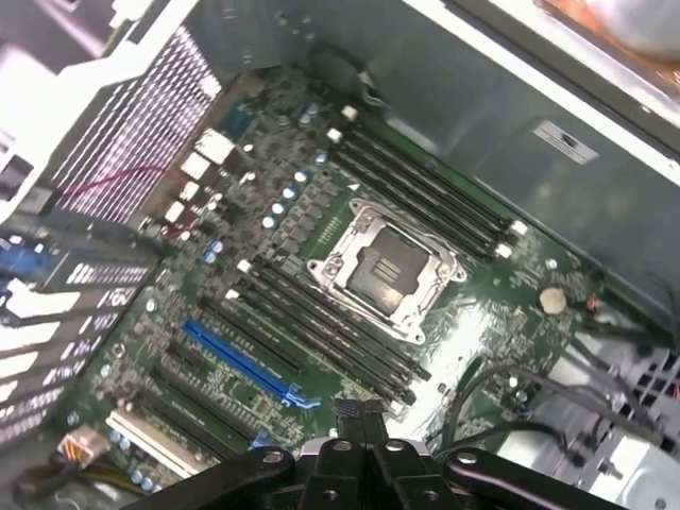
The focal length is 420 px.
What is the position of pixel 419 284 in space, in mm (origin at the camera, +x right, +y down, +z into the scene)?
(59, 18, 307)

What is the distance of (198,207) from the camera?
31.2cm

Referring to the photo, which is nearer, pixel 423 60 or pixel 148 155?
pixel 423 60

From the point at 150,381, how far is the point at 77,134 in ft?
0.651

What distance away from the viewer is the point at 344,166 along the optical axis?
31.4 cm

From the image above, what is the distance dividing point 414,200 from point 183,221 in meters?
0.173

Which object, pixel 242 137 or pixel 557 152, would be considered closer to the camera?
pixel 557 152

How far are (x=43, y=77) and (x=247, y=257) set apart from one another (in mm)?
200

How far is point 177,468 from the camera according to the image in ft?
0.949

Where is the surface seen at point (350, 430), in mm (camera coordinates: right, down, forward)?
(3, 51, 124)

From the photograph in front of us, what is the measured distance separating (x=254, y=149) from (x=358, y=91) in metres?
0.088

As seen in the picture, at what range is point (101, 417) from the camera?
0.305 metres

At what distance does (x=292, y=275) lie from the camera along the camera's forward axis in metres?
0.311

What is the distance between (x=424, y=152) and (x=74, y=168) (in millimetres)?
228

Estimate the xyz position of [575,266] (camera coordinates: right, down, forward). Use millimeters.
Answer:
(178, 5, 312)

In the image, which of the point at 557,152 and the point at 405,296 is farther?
the point at 405,296

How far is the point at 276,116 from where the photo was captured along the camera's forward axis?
12.50 inches

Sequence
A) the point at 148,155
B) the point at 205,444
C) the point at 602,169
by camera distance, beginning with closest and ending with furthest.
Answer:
the point at 602,169
the point at 148,155
the point at 205,444

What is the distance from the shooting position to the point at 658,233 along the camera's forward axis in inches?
8.47

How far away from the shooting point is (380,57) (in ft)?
0.774

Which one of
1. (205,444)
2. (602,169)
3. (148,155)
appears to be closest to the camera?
(602,169)

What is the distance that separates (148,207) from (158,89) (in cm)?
9.2

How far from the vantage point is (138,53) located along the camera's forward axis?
181 millimetres
